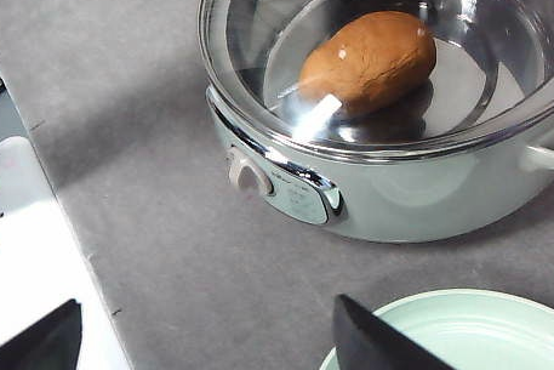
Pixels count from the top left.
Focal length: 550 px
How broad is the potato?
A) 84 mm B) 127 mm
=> A) 84 mm
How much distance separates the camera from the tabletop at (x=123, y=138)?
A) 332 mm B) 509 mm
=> B) 509 mm
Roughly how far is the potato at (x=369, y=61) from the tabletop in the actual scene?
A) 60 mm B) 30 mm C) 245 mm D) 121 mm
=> C) 245 mm
